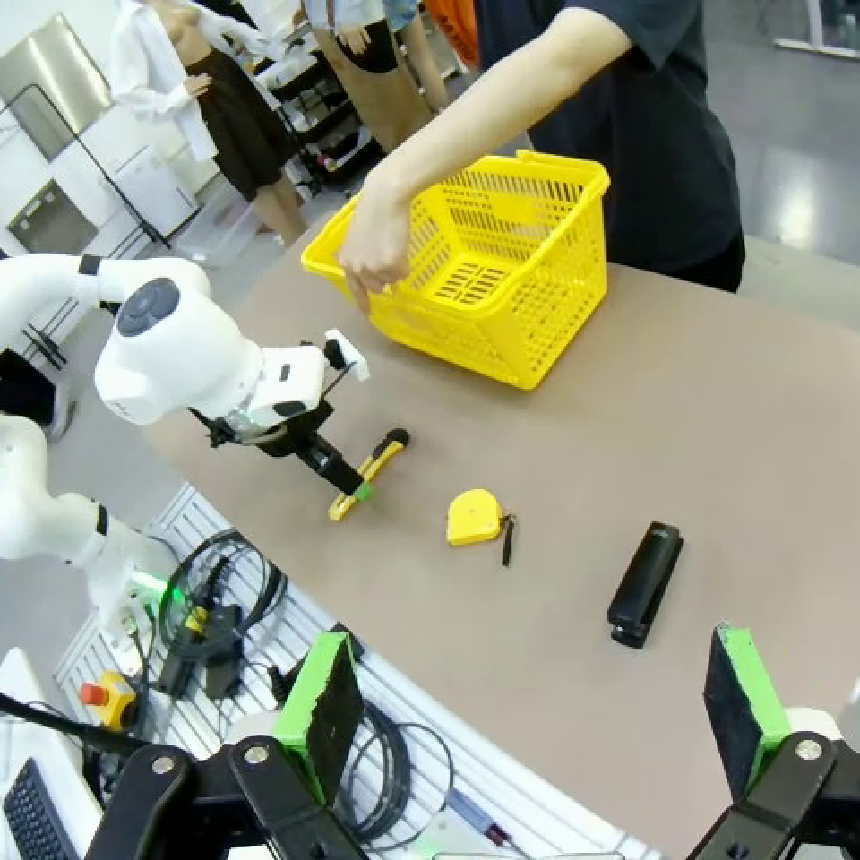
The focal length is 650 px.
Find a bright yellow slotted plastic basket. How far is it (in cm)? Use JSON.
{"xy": [491, 323], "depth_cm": 66.2}
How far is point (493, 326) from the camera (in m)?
0.666
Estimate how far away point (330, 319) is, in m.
1.030
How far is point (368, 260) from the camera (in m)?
0.634
